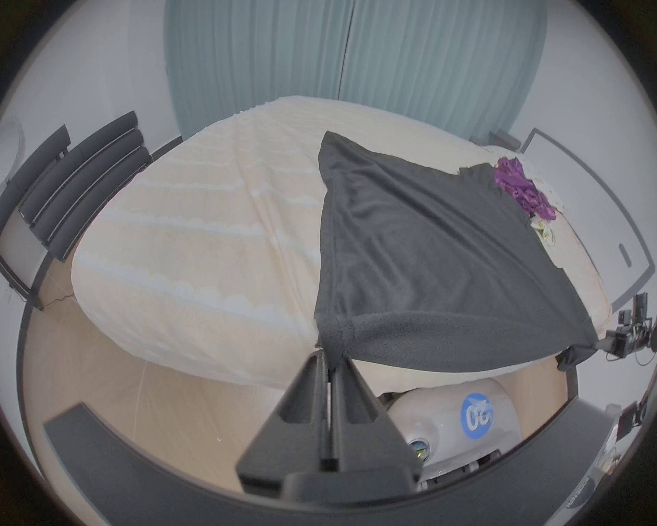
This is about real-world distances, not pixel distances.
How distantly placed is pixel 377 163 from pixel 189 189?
0.303 meters

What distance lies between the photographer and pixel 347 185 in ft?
0.777

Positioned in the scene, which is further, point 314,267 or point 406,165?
point 406,165

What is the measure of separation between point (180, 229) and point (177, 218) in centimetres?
2.4

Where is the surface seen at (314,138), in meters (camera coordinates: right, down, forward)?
(-0.029, -0.286, 0.359)

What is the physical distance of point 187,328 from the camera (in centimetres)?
12.1

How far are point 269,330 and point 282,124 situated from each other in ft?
1.726

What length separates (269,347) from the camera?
4.98 inches

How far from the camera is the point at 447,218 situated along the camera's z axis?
0.216 metres

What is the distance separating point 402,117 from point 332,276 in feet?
4.049

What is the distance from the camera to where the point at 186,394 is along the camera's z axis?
0.363 m

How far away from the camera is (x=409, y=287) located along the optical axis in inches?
6.16

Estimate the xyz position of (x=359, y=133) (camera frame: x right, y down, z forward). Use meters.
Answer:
(0.092, -0.371, 0.435)

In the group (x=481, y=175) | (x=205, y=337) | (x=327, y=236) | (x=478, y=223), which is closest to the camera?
(x=205, y=337)

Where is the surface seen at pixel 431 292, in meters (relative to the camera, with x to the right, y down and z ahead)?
(0.101, 0.029, 0.157)

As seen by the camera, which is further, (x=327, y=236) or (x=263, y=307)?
(x=327, y=236)

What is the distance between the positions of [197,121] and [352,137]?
2.053 m

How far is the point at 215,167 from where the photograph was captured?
24.8cm

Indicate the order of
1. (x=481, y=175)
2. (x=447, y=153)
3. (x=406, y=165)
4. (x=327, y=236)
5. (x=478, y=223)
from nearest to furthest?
(x=327, y=236) → (x=478, y=223) → (x=406, y=165) → (x=481, y=175) → (x=447, y=153)

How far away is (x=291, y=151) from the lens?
0.303 metres

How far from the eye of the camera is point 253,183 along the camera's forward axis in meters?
0.226

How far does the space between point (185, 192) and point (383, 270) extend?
0.925 ft
